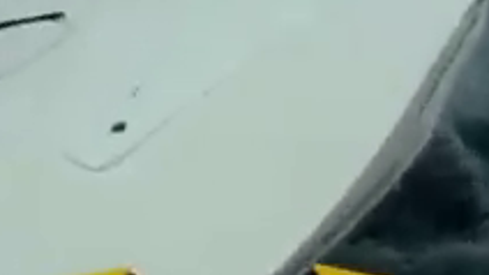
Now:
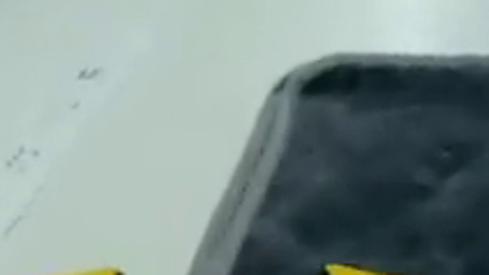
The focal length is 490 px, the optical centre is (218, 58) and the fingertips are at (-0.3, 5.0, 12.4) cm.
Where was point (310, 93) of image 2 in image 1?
out of view
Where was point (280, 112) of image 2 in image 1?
[478, 19]
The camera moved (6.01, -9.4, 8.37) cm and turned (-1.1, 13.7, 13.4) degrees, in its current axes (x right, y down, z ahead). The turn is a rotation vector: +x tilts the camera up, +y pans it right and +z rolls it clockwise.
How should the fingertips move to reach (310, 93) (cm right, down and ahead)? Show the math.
In image 1: out of view, so can't triangulate
Estimated depth ≈ 25.4 cm
Right of the camera = (x - centre x) × depth / focal length = (310 - 218) × 25.4 / 490 = 4.8 cm
Down from the camera = (y - centre y) × depth / focal length = (93 - 58) × 25.4 / 490 = 1.8 cm
From the fingertips = (right, down, depth) - fingertips = (4.8, 1.8, 25.4) - (-0.3, 5.0, 12.4) = (5.1, -3.2, 13.0) cm
If I closed now, would that point be between the fingertips? no
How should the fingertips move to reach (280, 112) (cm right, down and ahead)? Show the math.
In image 1: (478, 19)
Lens distortion: too large to triangulate
Estimated depth ≈ 25.0 cm
Right of the camera = (x - centre x) × depth / focal length = (280 - 218) × 25.0 / 490 = 3.2 cm
Down from the camera = (y - centre y) × depth / focal length = (112 - 58) × 25.0 / 490 = 2.8 cm
From the fingertips = (right, down, depth) - fingertips = (3.2, 2.8, 25.0) - (-0.3, 5.0, 12.4) = (3.5, -2.2, 12.6) cm
If I closed now, would that point be between the fingertips? no
